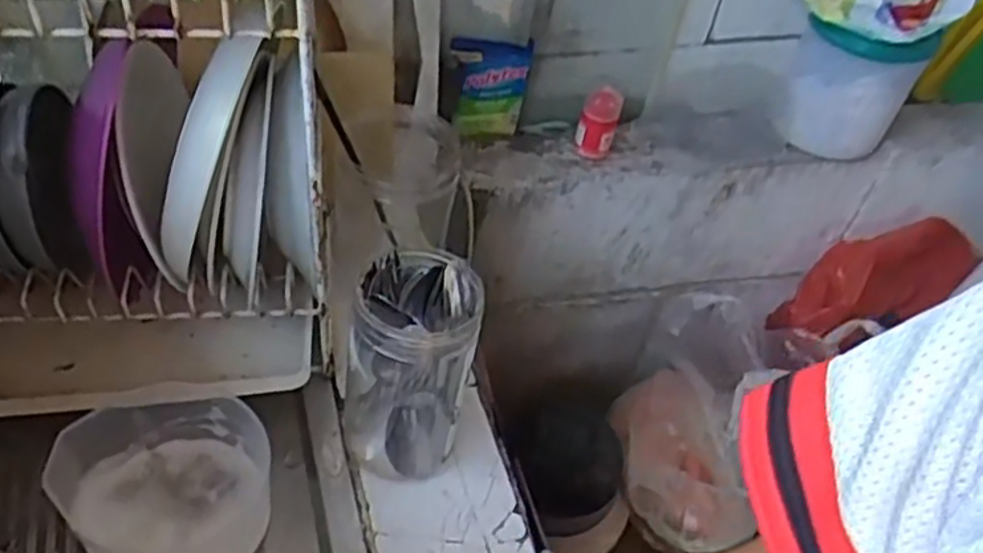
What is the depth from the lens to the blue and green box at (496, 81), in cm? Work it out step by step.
Opposite edges: (489, 39), (489, 137)
Real span across the view ~ 11.1 cm
Span in the image = 137 - 39 = 98 px
Focal length ~ 830 px
Distance = focal length * real span / span in the image = 830 * 11.1 / 98 = 94.0 cm
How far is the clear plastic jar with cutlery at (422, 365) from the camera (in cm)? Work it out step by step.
Opposite edges: (431, 250), (390, 478)
Real span across the view ~ 17.1 cm
Span in the image = sqrt((431 - 390)**2 + (478 - 250)**2) = 232 px
Distance = focal length * real span / span in the image = 830 * 17.1 / 232 = 61.2 cm
